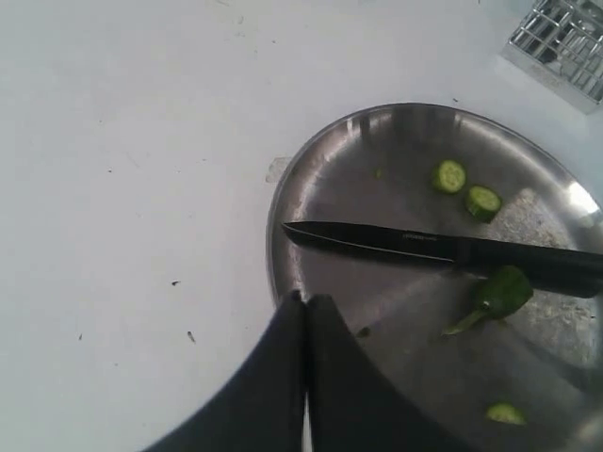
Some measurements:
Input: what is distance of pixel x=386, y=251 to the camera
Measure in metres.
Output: 0.306 metres
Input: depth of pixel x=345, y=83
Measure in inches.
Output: 15.1 inches
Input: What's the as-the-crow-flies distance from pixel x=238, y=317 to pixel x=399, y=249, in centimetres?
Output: 11.0 centimetres
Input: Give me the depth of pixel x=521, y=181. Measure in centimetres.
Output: 35.1 centimetres
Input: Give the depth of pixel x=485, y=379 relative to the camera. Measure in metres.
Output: 0.276 metres
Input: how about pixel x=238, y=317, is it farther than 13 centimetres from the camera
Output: Yep
